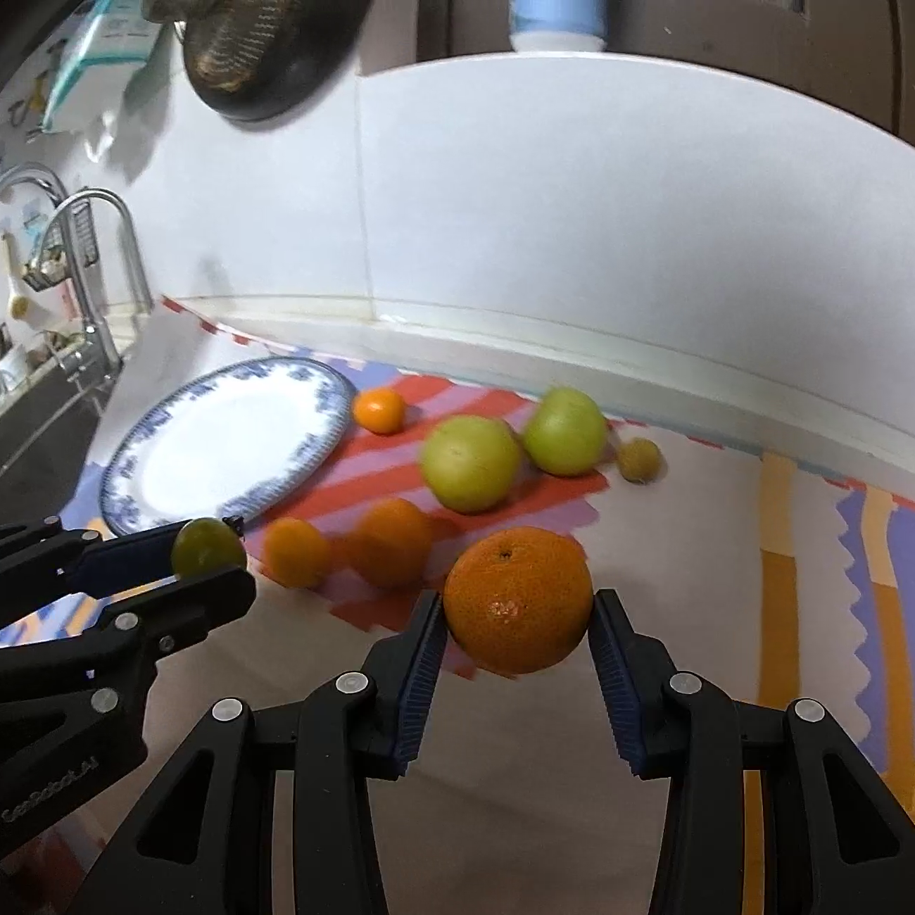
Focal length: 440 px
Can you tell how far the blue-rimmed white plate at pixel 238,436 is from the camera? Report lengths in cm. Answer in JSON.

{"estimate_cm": 28}

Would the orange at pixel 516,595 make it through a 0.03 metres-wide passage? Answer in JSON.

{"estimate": false}

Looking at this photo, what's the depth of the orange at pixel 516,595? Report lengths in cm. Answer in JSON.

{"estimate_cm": 10}

